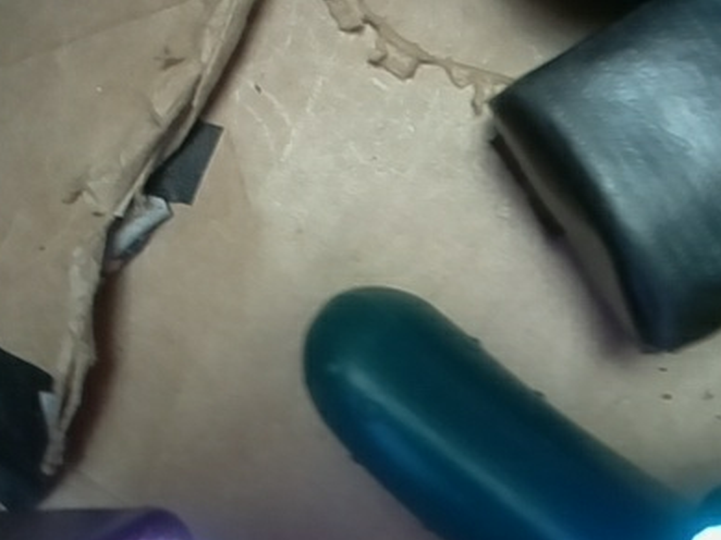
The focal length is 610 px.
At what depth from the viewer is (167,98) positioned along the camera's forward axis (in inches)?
3.82

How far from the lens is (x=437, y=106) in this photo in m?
0.098

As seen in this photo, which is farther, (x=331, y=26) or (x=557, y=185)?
(x=331, y=26)

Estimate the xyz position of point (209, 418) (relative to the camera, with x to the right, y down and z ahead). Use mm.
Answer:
(-25, 24, 101)

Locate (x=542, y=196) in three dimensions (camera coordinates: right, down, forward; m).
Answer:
(0.026, -0.011, 0.087)

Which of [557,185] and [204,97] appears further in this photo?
[204,97]

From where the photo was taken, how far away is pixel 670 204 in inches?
2.74

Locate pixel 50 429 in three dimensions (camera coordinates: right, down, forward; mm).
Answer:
(-49, 25, 96)

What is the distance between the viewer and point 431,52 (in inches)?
3.88

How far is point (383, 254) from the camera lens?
9.8cm

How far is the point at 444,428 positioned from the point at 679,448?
4.1cm

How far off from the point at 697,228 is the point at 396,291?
41mm

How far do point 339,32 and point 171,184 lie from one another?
3.7 cm

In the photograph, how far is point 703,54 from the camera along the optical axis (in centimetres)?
7.0

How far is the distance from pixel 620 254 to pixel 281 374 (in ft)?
0.182

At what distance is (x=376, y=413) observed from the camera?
0.078m

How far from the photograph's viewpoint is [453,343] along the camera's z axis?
8.4 cm

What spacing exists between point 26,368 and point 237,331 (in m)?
0.036

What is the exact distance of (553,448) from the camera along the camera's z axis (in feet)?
0.252

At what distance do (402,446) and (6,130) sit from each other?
0.086 metres
